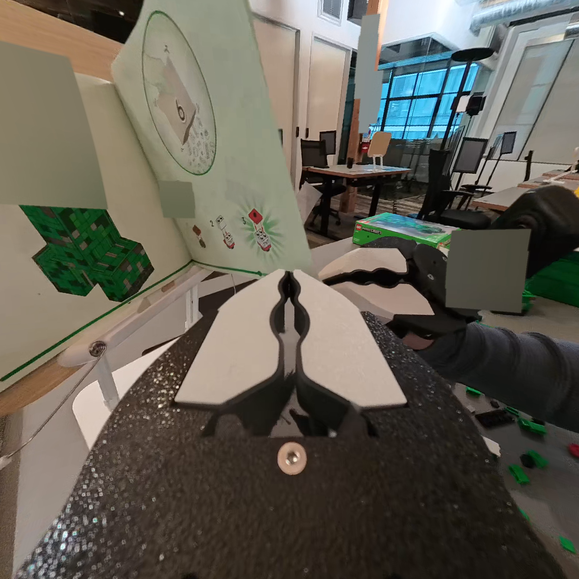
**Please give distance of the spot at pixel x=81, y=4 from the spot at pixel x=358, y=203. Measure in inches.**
166.1 inches

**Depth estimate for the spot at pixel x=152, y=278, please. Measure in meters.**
0.237 meters

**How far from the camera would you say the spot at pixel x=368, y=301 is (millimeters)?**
160 millimeters

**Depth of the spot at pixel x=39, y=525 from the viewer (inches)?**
8.5 inches

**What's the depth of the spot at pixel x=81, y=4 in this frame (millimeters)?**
2349 millimeters

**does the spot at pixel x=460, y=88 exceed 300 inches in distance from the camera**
no

